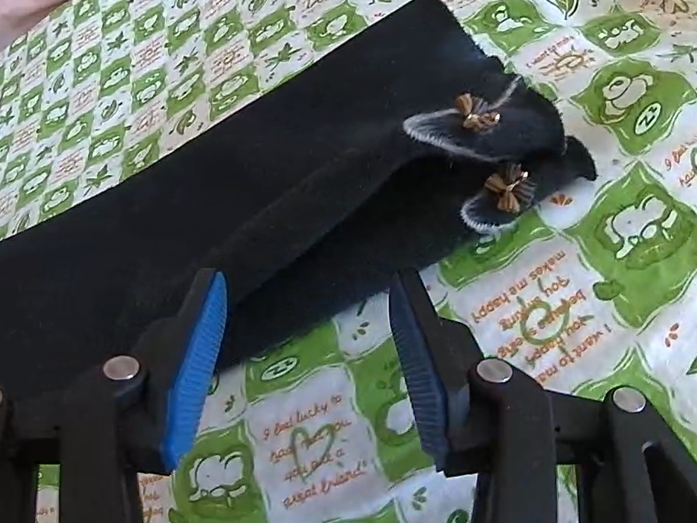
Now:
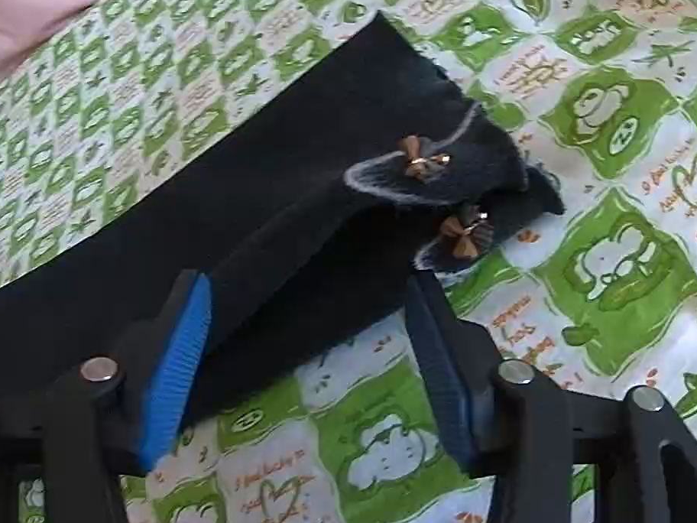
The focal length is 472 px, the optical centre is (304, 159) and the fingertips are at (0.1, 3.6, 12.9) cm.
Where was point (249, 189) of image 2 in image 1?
[290, 143]
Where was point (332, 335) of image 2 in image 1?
[372, 283]
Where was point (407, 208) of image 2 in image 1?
[458, 160]
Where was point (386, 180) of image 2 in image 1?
[442, 132]
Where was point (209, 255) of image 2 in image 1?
[245, 205]
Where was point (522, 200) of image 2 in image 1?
[559, 165]
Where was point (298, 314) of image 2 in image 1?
[341, 261]
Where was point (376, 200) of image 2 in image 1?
[430, 150]
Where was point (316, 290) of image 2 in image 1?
[361, 237]
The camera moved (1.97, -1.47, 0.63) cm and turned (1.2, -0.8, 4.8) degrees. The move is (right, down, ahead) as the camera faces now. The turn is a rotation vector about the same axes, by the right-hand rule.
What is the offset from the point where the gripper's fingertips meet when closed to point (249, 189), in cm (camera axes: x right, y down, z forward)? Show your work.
In image 1: (290, 143)
Lens distortion: small
Without the rotation = (290, 143) rotated by (-1.2, 0.8, -4.8) degrees = (296, 154)
Shift in x = 296 - 249 = 47 px
Pixels from centre = 296 - 304 = -8 px
Depth = (focal length · move right - pixels from centre · move ahead) / shift = (472 · 1.97 - (-8) · 0.63) / 47 = (929.84 - (-5.04)) / 47 = 934.88 / 47 = 19.9 cm
Right of the camera = (x - centre x) · depth / focal length = (249 - 304) · 19.9 / 472 = -2.3 cm
Down from the camera = (y - centre y) · depth / focal length = (189 - 159) · 19.9 / 472 = 1.3 cm
Offset = (right, down, depth) - fingertips = (-2.3, 1.3, 19.9) - (0.1, 3.6, 12.9) = (-2.4, -2.3, 7.0) cm
Between the fingers? no
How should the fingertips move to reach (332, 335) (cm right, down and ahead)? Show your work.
In image 1: (372, 283)
Lens distortion: small
Without the rotation = (372, 283) rotated by (-1.2, 0.8, -4.8) degrees = (390, 287)
Shift in x = 390 - 332 = 58 px
Pixels from centre = 390 - 304 = 86 px
Depth = (focal length · move right - pixels from centre · move ahead) / shift = (472 · 1.97 - 86 · 0.63) / 58 = (929.84 - 54.18) / 58 = 875.66 / 58 = 15.1 cm
Right of the camera ≈ 0.9 cm
Down from the camera ≈ 5.9 cm
Offset = (right, down, depth) - fingertips = (0.9, 5.9, 15.1) - (0.1, 3.6, 12.9) = (0.8, 2.3, 2.2) cm
Between the fingers? no
